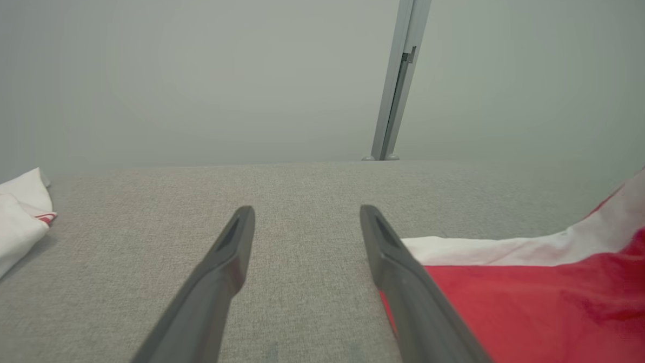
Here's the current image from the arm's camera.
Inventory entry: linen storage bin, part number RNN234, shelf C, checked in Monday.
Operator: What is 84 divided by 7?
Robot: 84 divided by 7 is 12.
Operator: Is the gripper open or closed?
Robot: The gripper is open.
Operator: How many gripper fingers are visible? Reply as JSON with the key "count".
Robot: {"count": 2}
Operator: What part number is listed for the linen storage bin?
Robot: The part number listed is RNN234.
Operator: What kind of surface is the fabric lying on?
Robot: A grey, textured tabletop
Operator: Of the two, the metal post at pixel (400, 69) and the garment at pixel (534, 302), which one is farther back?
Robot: the metal post
